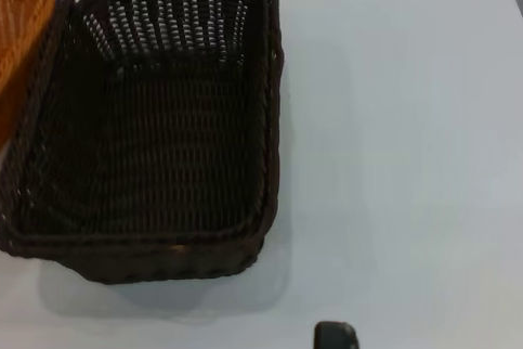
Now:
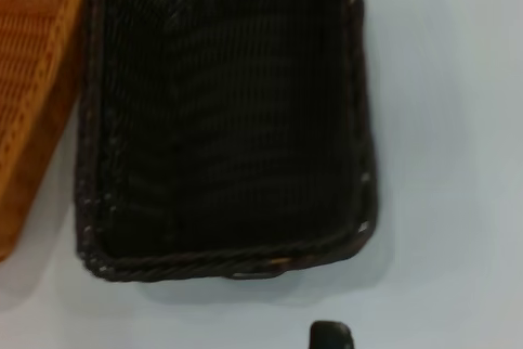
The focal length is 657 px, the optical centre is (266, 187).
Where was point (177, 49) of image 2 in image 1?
[117, 95]
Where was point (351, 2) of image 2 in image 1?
[272, 58]
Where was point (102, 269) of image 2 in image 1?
[10, 244]
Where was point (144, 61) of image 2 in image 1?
[86, 96]
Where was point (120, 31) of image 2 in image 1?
[69, 65]
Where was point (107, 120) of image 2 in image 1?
[42, 129]
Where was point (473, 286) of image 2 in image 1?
[356, 313]
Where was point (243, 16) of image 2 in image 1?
[181, 76]
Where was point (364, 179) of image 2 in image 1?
[266, 188]
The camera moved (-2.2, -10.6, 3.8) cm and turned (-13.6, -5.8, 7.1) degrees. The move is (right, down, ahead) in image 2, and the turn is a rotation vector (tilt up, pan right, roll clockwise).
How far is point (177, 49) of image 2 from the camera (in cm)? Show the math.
Match in image 1: (117, 95)
Lens distortion: small
With the camera's turn undone = (117, 95) rotated by (13.6, 5.8, -7.1) degrees = (158, -53)
Disparity in y = -53 - 49 = -102 px
Pixels from centre = -53 - 187 = -240 px
Depth = (focal length * move down - pixels from centre * move ahead) / disparity = (657 * (-10.6) - (-240) * 3.8) / (-102) = (-6964.2 - (-912)) / (-102) = -6052.2 / (-102) = 59.3 cm
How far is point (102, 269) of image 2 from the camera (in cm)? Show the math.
Match in image 1: (10, 244)
Lens distortion: small
With the camera's turn undone = (10, 244) rotated by (13.6, 5.8, -7.1) degrees = (83, 115)
Disparity in y = 115 - 269 = -154 px
Pixels from centre = 115 - 187 = -72 px
Depth = (focal length * move down - pixels from centre * move ahead) / disparity = (657 * (-10.6) - (-72) * 3.8) / (-154) = (-6964.2 - (-273.6)) / (-154) = -6690.6 / (-154) = 43.4 cm
